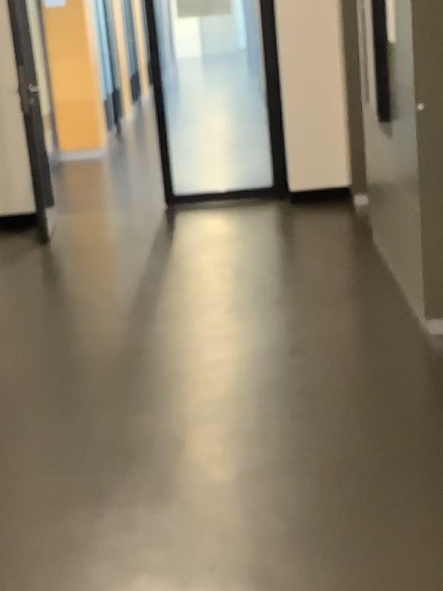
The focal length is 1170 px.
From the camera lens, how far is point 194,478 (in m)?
3.90

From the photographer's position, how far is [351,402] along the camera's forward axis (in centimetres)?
446

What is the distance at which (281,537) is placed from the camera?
343cm

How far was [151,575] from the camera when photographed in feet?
10.8

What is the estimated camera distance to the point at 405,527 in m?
3.43

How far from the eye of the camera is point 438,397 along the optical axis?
4.47 metres
